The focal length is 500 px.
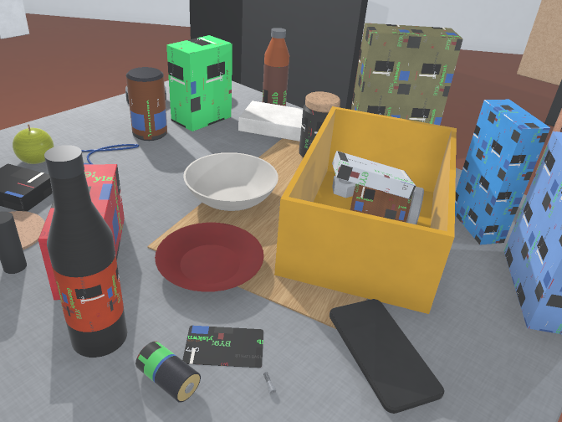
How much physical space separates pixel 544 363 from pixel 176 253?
46.5 centimetres

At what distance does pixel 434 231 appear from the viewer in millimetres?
563

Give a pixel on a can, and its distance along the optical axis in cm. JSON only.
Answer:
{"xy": [147, 103], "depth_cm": 90.7}

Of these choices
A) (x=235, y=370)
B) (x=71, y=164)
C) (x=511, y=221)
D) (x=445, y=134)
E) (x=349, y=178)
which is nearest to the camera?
(x=71, y=164)

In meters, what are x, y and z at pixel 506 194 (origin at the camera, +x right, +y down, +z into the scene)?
(0.314, -0.023, 0.705)

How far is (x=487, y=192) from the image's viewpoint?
72.7 centimetres

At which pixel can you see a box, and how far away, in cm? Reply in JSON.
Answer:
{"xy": [272, 120], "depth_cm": 98.8}

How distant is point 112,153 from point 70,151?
485 mm

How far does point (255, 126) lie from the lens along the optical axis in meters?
0.993

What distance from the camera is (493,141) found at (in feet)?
2.317

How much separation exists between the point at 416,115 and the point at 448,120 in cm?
204.5

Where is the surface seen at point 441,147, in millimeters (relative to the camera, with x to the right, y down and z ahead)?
(258, -101, 812)

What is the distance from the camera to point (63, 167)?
1.394ft

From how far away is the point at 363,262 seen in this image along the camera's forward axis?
0.611 m

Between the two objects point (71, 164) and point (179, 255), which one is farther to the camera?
point (179, 255)

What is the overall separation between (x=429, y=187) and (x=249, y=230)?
1.069ft

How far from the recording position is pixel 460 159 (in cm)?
239.7

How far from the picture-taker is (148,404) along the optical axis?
498mm

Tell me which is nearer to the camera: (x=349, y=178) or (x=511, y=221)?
(x=349, y=178)
